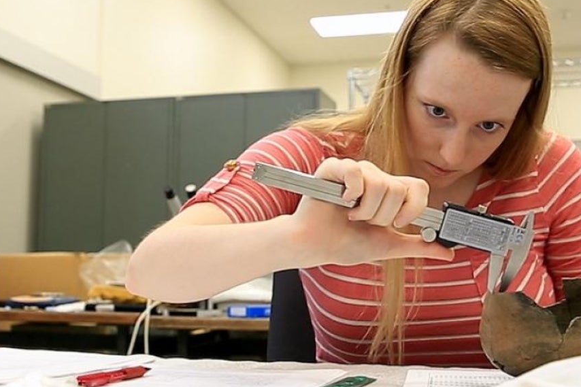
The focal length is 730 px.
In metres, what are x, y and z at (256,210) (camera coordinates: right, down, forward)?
(-0.04, 0.02, 0.94)

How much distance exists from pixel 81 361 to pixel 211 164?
3.24m

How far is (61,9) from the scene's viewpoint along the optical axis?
4.05 metres

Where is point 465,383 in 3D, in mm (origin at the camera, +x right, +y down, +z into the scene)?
(166, 180, 680)

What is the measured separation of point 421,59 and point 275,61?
614 centimetres

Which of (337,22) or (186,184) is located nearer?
(186,184)

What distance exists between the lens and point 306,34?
6443 mm

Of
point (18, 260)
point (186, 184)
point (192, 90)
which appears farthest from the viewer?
point (192, 90)

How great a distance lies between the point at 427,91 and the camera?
93 cm

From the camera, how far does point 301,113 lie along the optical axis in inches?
46.9

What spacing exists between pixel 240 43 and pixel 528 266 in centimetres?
545

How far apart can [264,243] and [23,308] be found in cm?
153

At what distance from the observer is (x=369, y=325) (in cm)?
99

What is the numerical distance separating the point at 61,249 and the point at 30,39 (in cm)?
114

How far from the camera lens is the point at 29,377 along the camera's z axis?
0.47 m

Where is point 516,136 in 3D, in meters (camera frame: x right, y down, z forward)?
(0.33, -0.08, 1.05)

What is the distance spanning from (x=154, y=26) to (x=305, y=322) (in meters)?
4.07

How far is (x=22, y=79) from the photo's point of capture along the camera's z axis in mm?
3926

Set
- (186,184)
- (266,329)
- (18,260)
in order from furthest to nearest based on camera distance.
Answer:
(186,184) > (18,260) > (266,329)

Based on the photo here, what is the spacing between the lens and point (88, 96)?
4369mm

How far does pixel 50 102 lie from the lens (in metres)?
4.16

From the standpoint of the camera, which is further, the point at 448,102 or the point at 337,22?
the point at 337,22
